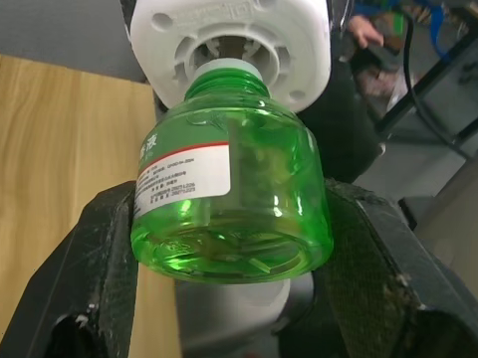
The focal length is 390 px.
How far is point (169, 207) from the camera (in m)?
0.07
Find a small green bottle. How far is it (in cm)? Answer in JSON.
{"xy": [230, 204], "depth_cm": 7.1}
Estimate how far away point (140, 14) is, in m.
0.10
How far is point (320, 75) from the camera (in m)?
0.10
